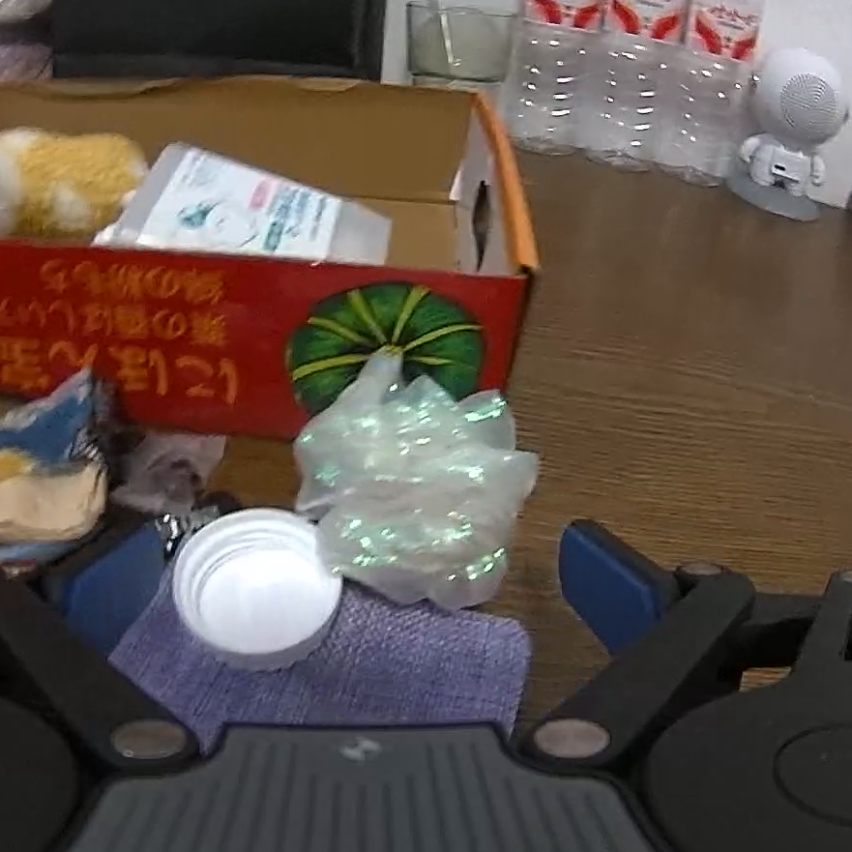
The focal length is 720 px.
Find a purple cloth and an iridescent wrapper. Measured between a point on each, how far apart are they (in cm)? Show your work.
Purple cloth: at (362, 658), depth ≈ 16.5 cm
Iridescent wrapper: at (408, 493), depth ≈ 16.1 cm
Offset in the image plane ≈ 4.3 cm
Depth offset = 16.5 − 16.1 = 0.4 cm
Total distance = √(offset in the image plane² + depth offset²) = √(4.3² + 0.4²) = 4.3 cm
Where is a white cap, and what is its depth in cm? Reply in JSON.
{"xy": [255, 597], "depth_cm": 16.3}
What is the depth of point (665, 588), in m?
0.100
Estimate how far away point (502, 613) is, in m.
0.186
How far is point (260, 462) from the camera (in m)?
0.230
